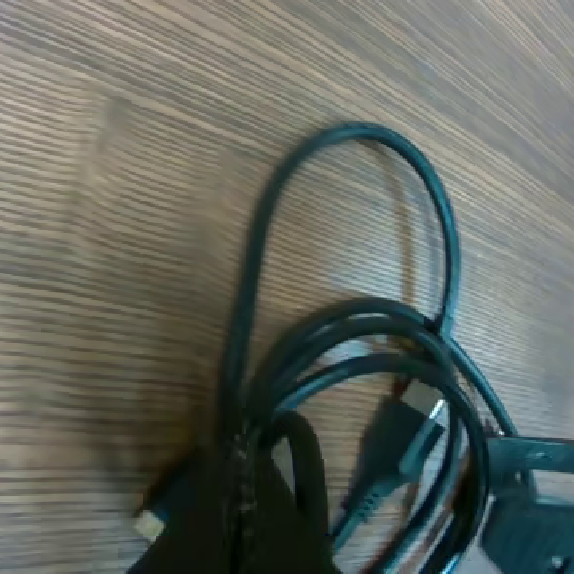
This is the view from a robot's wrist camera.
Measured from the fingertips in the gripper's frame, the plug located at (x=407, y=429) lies 5.9 cm right, 5.8 cm down and 7.7 cm forward.
